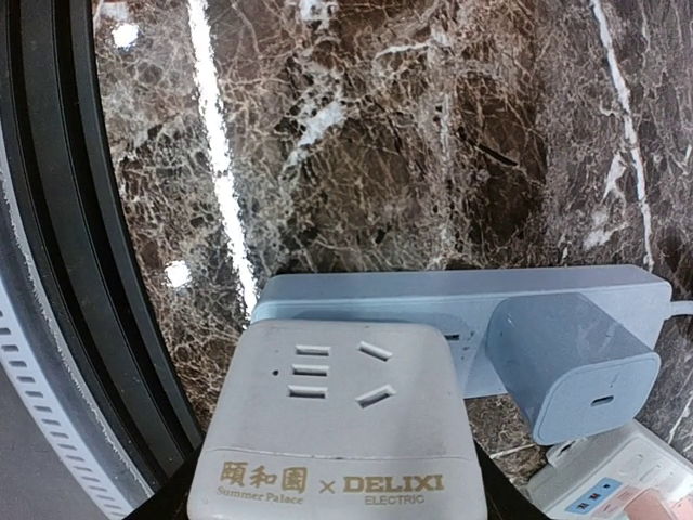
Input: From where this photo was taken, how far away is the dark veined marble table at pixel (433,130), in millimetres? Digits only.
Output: 120
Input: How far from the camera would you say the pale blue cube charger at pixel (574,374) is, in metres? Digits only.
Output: 0.073
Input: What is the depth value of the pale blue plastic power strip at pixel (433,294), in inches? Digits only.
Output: 4.5
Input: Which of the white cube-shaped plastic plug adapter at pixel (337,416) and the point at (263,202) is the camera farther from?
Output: point at (263,202)
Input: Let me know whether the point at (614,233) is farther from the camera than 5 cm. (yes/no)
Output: Yes
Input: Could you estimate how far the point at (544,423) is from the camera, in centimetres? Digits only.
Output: 7.8
